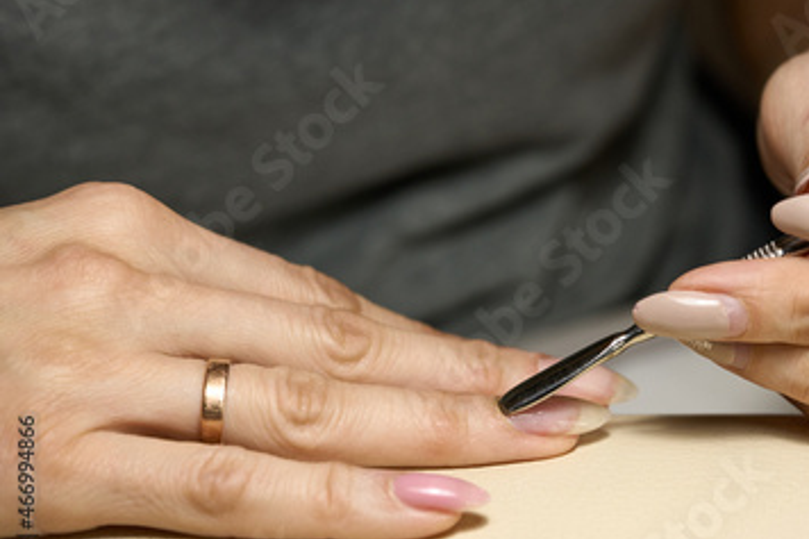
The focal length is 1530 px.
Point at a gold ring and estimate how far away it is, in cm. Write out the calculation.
Pixel: (214, 399)
Edges: (210, 442), (219, 360)
Size in pixels = √((219 − 210)² + (442 − 360)²) = 82 px
Physical size ≈ 1.8 cm
Depth = focal length × physical size / size in pixels = 1530 × 1.8 / 82 = 33.6 cm
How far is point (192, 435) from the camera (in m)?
0.338
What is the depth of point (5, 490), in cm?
31.9
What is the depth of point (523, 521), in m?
0.320
